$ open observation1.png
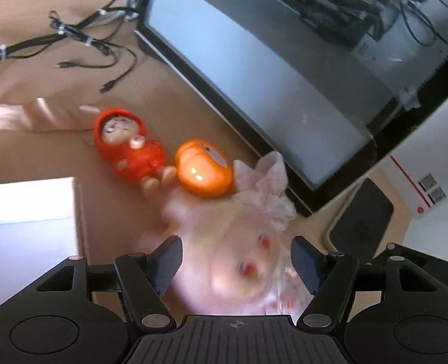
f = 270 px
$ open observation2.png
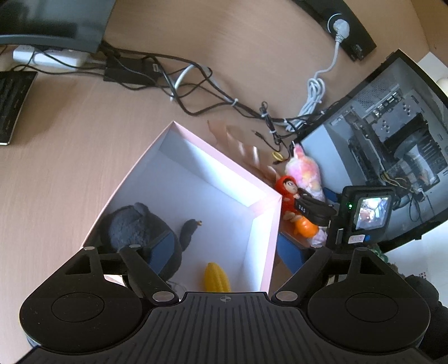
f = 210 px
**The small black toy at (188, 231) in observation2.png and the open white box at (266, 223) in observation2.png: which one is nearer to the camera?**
The small black toy

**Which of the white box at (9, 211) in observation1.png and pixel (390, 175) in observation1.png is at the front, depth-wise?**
The white box at (9, 211) in observation1.png

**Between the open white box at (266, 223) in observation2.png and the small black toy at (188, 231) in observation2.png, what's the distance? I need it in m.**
0.115 meters

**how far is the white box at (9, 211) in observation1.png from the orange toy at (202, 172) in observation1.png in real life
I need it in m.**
0.170 meters

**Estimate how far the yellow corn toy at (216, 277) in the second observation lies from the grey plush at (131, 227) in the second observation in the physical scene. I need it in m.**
0.123 meters

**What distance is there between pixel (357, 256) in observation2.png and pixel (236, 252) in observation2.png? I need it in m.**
0.233 meters

